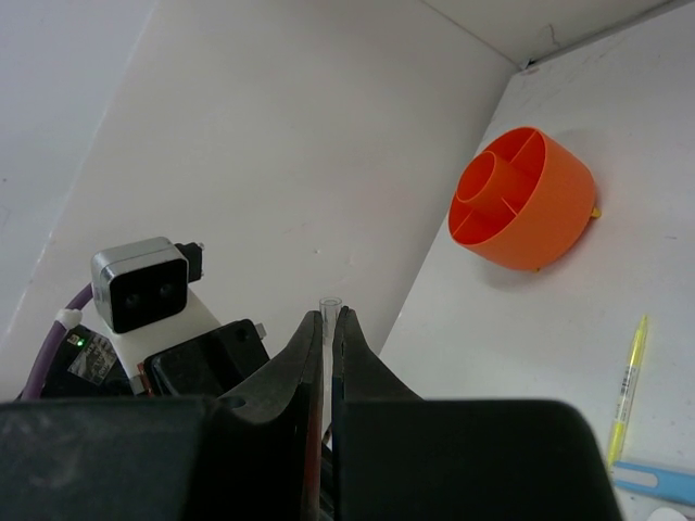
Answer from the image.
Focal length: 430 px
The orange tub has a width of 14.1 centimetres.
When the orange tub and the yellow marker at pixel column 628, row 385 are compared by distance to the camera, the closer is the yellow marker.
